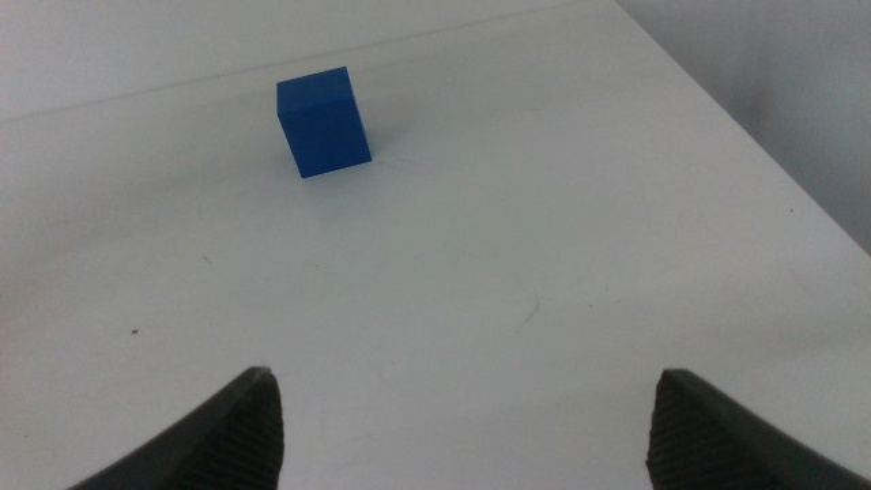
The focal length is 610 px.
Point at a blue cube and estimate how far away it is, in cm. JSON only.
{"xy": [319, 115], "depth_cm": 40.8}
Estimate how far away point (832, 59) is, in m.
0.499
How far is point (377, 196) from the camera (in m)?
0.401
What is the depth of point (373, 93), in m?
0.523
